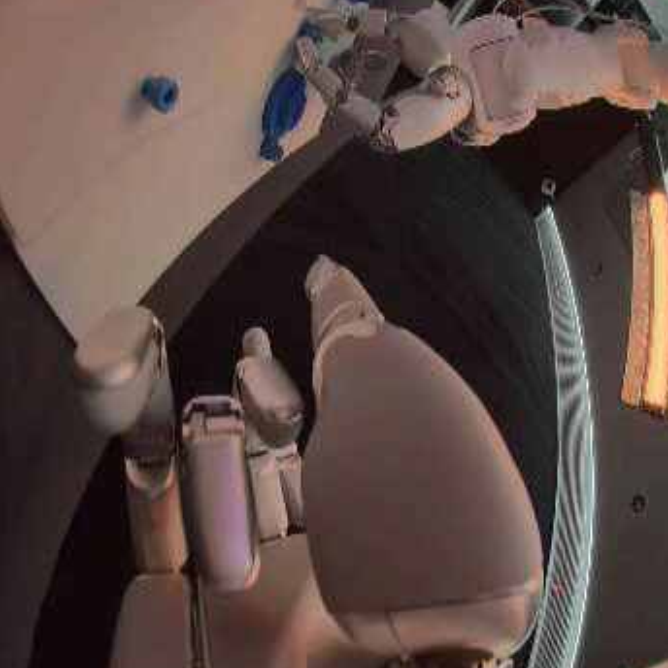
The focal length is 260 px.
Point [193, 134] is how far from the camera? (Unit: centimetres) 14.8 cm
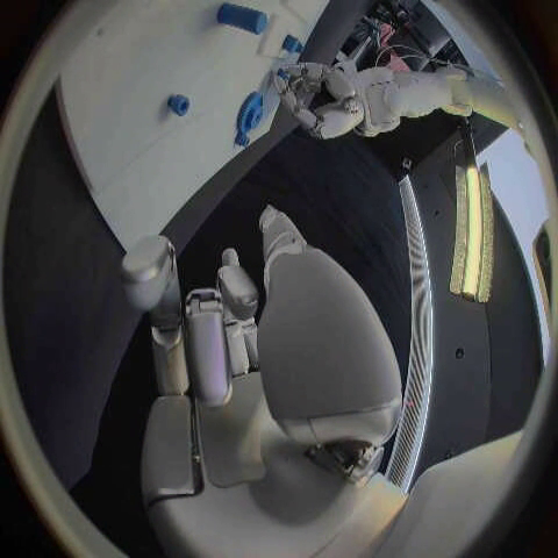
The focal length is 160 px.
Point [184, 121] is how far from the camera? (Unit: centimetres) 11.1 cm
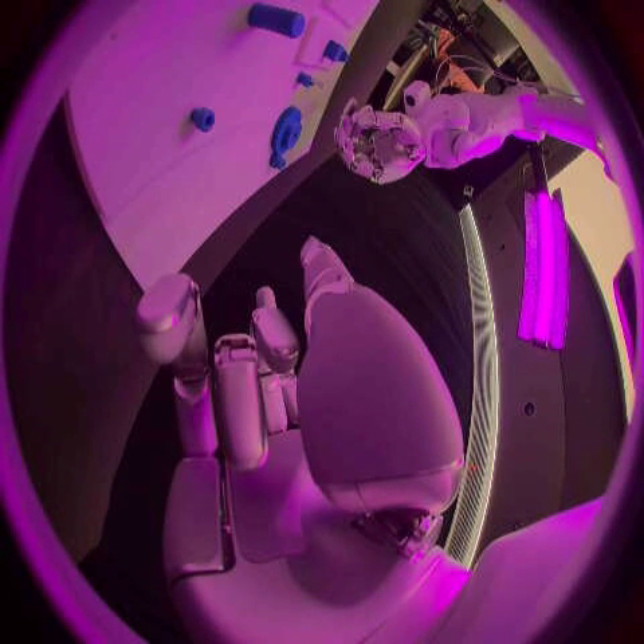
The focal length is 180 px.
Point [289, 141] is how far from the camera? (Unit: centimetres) 20.7 cm
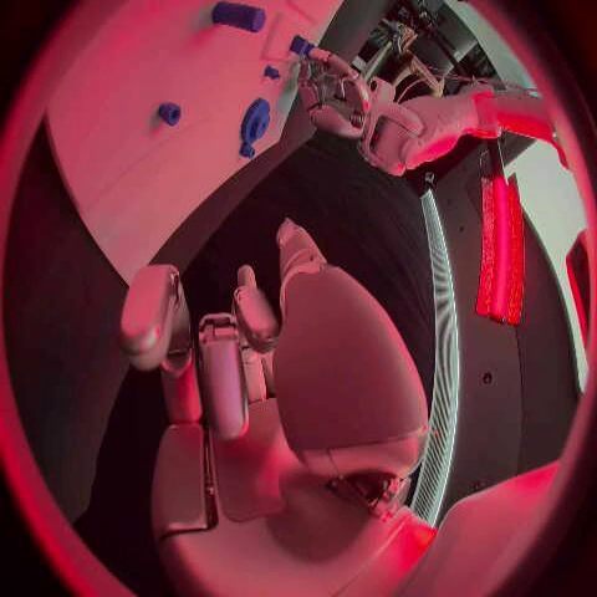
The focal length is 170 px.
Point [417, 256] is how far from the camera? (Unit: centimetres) 151.6 cm
